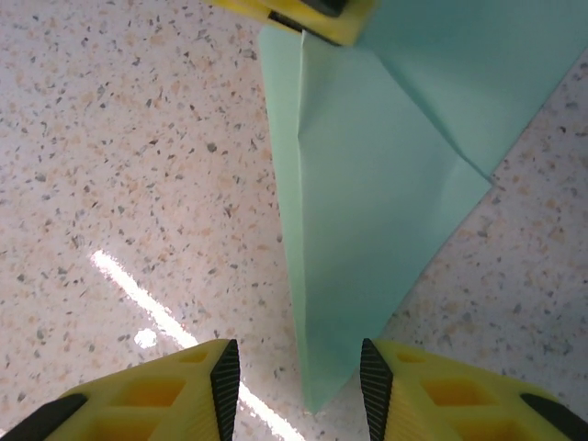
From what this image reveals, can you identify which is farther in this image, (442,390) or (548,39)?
(548,39)

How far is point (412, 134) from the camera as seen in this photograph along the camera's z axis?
122mm

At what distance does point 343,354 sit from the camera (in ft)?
0.40

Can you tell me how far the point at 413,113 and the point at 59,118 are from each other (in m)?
0.14

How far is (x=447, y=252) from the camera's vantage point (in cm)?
11.9

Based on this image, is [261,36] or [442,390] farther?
[261,36]

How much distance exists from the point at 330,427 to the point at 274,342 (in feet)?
0.11

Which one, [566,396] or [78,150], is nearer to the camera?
[566,396]

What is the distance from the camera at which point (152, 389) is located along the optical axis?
7.1 centimetres

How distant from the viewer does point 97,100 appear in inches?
5.45

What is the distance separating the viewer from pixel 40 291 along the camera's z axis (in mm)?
138

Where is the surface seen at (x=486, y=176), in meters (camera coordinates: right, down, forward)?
(0.063, -0.016, 0.118)

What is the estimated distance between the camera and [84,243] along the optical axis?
0.14 m

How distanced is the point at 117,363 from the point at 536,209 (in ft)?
0.51

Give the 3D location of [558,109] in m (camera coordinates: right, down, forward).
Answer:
(0.086, -0.037, 0.116)

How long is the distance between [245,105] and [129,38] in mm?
55

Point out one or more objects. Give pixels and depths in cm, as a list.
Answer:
- paper (367, 202): 12.3 cm

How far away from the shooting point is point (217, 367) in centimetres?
7.4
